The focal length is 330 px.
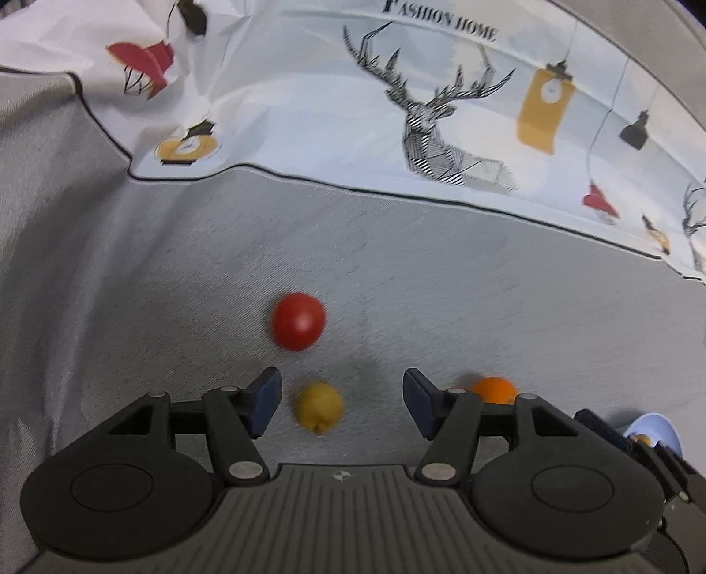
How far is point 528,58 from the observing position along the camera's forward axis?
0.255 metres

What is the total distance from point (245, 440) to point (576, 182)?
0.449 m

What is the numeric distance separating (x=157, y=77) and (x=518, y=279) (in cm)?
34.2

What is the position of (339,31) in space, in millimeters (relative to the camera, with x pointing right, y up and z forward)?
(-5, 263, 251)

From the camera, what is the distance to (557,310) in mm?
245

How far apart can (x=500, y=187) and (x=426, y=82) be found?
0.144m

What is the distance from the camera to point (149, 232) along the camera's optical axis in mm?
213

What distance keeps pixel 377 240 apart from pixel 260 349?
0.377 ft

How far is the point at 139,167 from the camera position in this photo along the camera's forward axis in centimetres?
23.3

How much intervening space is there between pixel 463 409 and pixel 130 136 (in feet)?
0.917

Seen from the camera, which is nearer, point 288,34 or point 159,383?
point 159,383

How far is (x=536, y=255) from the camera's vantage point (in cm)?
26.4

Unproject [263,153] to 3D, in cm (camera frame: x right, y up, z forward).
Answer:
(-6.7, 11.5, 24.5)

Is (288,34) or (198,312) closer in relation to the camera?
(198,312)

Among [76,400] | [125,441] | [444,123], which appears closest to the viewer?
[125,441]

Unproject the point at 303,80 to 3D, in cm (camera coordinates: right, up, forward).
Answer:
(-4.3, 22.6, 29.2)

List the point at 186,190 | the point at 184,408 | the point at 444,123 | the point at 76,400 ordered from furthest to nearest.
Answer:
the point at 444,123 > the point at 186,190 > the point at 76,400 > the point at 184,408

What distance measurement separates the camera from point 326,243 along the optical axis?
0.231 metres

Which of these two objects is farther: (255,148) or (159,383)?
(255,148)

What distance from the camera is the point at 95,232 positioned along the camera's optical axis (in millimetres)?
195

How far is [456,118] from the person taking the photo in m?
0.315

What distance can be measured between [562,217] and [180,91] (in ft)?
1.405

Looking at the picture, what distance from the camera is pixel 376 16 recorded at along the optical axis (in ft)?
0.776
